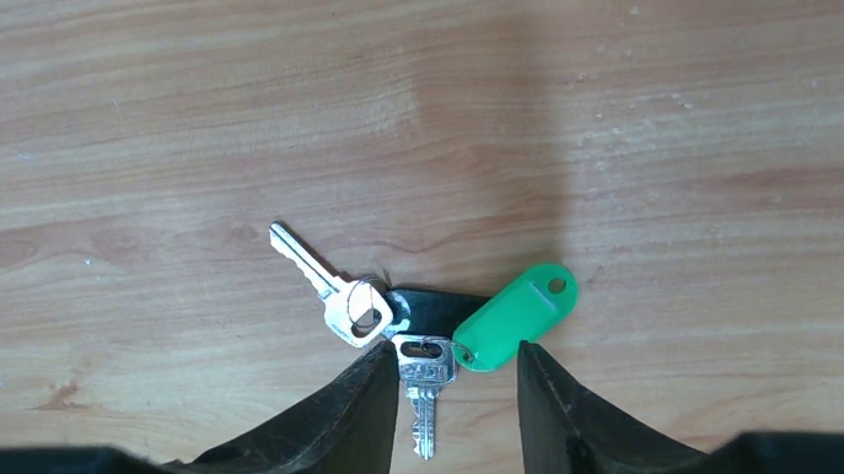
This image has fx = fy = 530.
does the green-tagged key at (533,303) fall within 9 cm of gripper tips
yes
